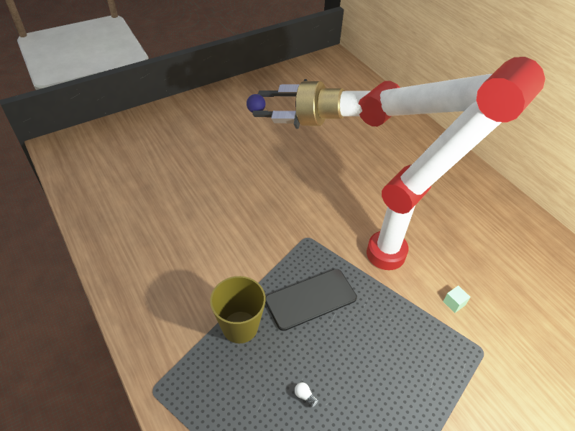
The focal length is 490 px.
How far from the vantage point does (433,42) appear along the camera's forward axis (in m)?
1.169

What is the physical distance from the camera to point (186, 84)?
4.260 feet

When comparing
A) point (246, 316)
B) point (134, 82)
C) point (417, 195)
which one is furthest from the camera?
point (134, 82)

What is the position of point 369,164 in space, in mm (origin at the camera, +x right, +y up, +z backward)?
(191, 120, -1152)

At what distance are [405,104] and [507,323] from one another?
0.442 meters

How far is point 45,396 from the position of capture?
1.536 metres

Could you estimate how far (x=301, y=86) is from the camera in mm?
905

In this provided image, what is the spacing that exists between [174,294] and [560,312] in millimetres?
714

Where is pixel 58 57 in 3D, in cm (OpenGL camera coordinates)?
(-90.3, 62.2, -194.1)

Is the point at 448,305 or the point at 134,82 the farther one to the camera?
the point at 134,82

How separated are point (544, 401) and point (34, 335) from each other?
1.546 meters

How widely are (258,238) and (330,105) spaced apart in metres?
0.300

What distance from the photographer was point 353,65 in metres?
1.422

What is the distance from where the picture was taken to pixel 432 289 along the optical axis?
93.2 cm

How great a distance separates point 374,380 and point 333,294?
17.0 centimetres

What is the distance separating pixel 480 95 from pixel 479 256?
463mm

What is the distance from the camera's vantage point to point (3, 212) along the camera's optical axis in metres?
2.011

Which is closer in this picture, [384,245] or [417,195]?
[417,195]

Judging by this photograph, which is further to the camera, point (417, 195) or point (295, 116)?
point (295, 116)

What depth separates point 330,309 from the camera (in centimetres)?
88.6

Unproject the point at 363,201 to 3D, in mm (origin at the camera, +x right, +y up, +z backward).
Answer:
(166, 31, -1074)

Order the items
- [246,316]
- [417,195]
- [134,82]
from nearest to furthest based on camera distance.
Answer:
1. [417,195]
2. [246,316]
3. [134,82]

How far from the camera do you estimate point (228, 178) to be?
110.6 centimetres
